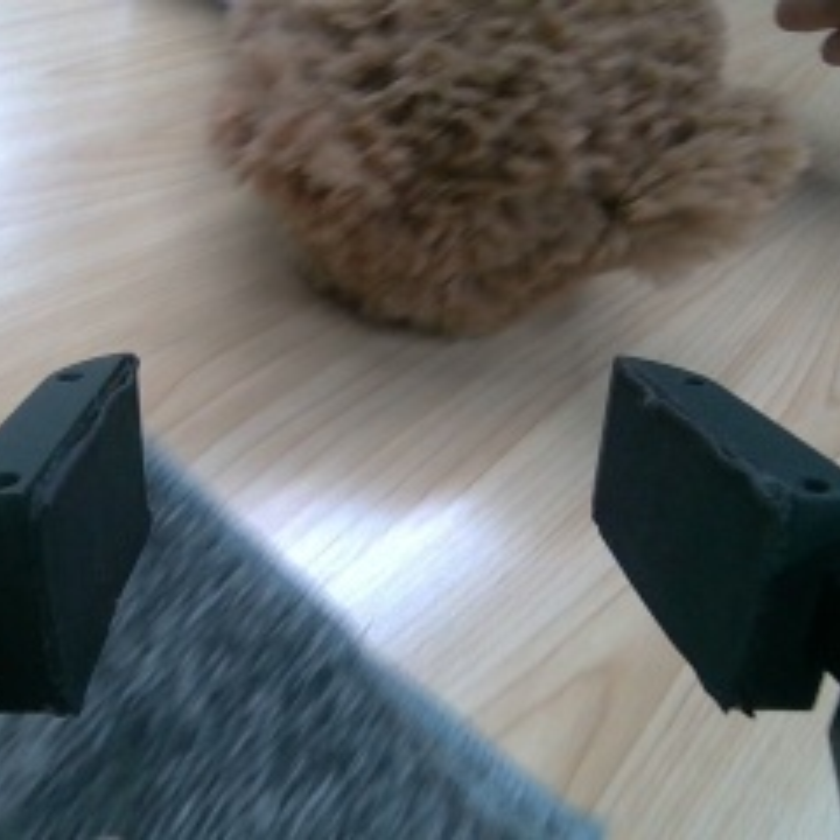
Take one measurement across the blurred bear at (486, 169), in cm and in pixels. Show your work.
True size ≈ 16.0 cm
Opposite edges: (232, 169), (803, 169)
Apparent size = 803 - 232 = 571 px
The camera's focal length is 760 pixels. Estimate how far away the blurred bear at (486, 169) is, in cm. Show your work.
Distance = focal length * true size / apparent size = 760 * 16.0 / 571 = 21.3 cm
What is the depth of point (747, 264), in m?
0.29
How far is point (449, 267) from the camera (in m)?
0.21
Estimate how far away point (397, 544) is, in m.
0.19
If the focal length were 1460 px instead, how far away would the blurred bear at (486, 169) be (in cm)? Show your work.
Distance = focal length * true size / apparent size = 1460 * 16.0 / 571 = 40.9 cm
